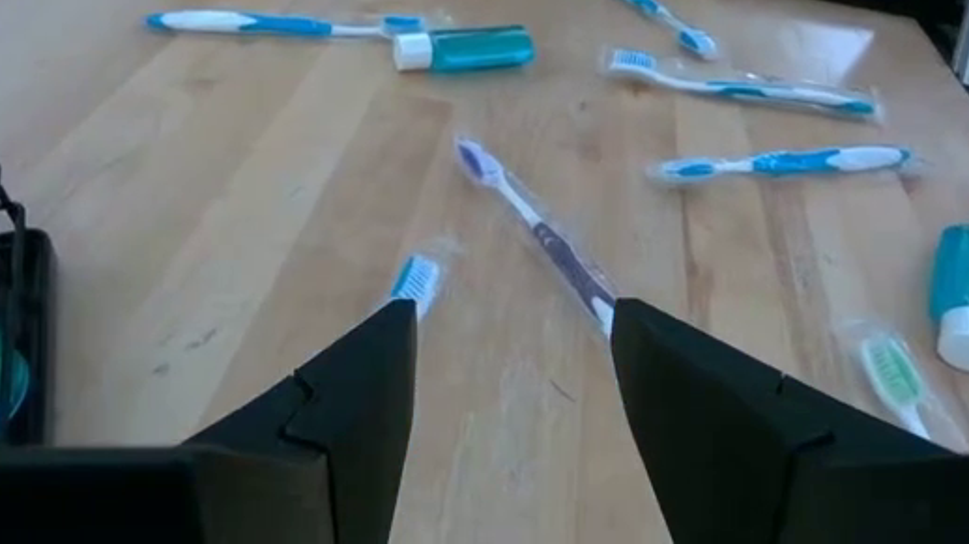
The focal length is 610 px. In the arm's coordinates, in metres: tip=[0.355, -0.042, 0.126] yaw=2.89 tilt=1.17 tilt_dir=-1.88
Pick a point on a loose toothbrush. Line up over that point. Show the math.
Loose toothbrush: pixel (535, 227)
Going straight down, the gripper lands: below the picture
Offset right in the picture ≈ 0.047 m
Offset up in the picture ≈ 0.152 m
Picture right, in the arm's axes = (cos(yaw), sin(yaw)) = (cos(2.89), sin(2.89)) = (-0.969, 0.249)
Picture up, in the arm's axes = (-sin(yaw), cos(yaw)) = (-0.249, -0.969)
Move = offset right · picture right + offset up · picture up = 0.047 · (-0.969, 0.249) + 0.152 · (-0.249, -0.969) = (-0.083, -0.136) m
Target = tip + move = (0.355, -0.042) + (-0.083, -0.136) = (0.272, -0.178) m
Distance to move = √((-0.083)² + (-0.136)²) = 0.159 m
Lined up before moving (within 0.02 m)? 0.159 ≥ 0.02, so no
